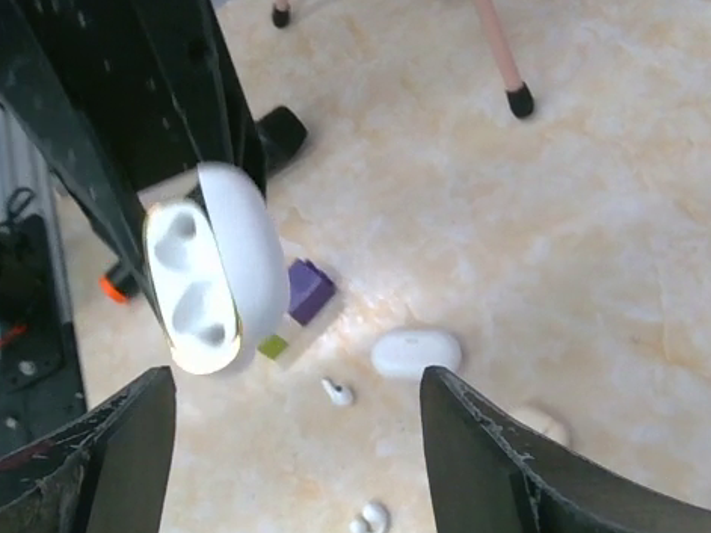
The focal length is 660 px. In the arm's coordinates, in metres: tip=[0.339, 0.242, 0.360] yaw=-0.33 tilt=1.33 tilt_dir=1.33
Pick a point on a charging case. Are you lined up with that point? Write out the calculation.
Charging case: pixel (215, 255)
Spot straight below the gripper: (477, 527)
Gap right in the image ≈ -0.029 m
Gap up in the image ≈ 0.042 m
Image right, in the arm's axes = (cos(yaw), sin(yaw)) = (cos(-0.33), sin(-0.33)) = (0.946, -0.324)
Image up, in the arm's axes = (-sin(yaw), cos(yaw)) = (0.324, 0.946)
Move = gap right × image right + gap up × image up = -0.029 × (0.946, -0.324) + 0.042 × (0.324, 0.946) = (-0.014, 0.049) m
Goal = tip + move = (0.339, 0.242) + (-0.014, 0.049) = (0.325, 0.291) m
Length of the move = √((-0.014)² + 0.049²) = 0.051 m
Lined up (within 0.02 m)? 0.051 ≥ 0.02, so no
